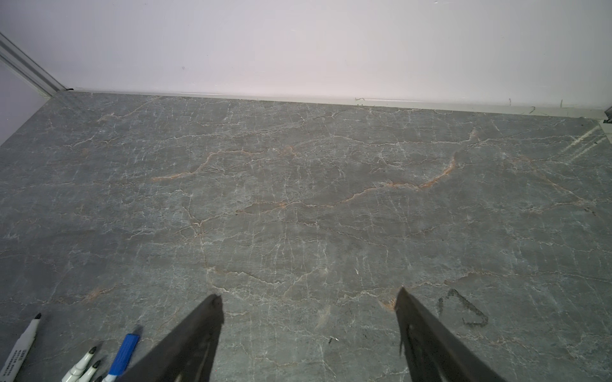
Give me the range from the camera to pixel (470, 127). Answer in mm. approx. 348 mm
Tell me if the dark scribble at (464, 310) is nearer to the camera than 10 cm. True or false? false
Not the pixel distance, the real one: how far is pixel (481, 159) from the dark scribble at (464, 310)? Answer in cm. approx. 20.3 cm
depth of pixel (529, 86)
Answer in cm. approx. 34.6 cm
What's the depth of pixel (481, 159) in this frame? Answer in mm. approx. 318 mm
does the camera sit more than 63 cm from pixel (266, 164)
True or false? false
